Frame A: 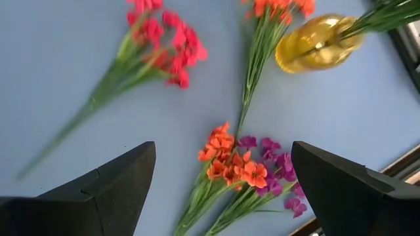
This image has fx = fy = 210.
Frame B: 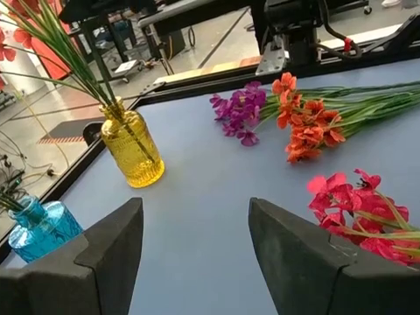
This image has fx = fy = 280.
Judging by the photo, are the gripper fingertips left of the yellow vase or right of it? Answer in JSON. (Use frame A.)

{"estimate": "left"}

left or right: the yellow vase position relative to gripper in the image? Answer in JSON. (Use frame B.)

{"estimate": "left"}

